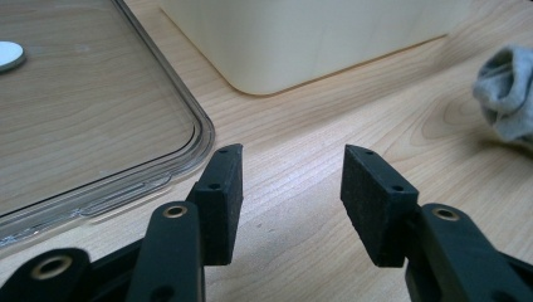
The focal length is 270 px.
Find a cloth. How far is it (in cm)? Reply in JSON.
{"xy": [504, 83], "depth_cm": 15.3}
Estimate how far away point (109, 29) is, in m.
0.232
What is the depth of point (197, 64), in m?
0.213
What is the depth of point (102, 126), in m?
0.161
